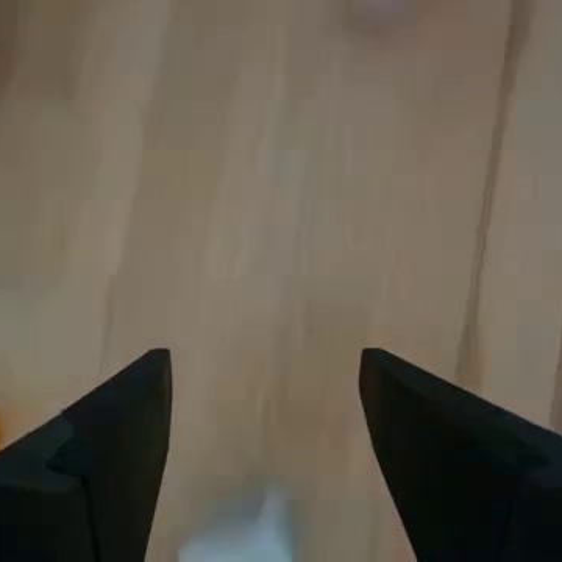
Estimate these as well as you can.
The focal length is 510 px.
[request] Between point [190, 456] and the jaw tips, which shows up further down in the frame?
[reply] point [190, 456]
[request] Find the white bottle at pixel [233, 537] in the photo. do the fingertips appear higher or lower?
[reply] higher
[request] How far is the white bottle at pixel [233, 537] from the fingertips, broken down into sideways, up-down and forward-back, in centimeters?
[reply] left: 0.4 cm, then down: 15.8 cm, then forward: 10.6 cm
